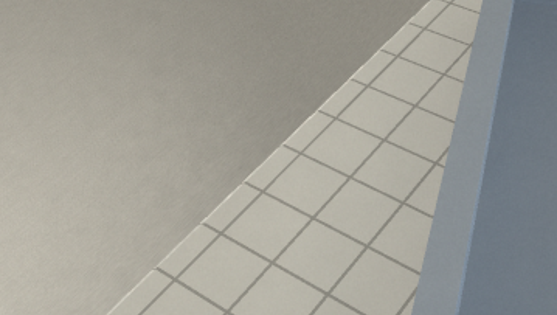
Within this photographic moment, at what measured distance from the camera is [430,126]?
182 millimetres

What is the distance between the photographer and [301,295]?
0.151 meters

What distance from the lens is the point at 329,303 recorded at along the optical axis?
149 millimetres

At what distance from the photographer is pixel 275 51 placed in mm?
1627

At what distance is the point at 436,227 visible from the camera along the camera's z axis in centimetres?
12.0

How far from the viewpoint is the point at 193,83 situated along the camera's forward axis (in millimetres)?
1582

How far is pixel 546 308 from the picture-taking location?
136mm
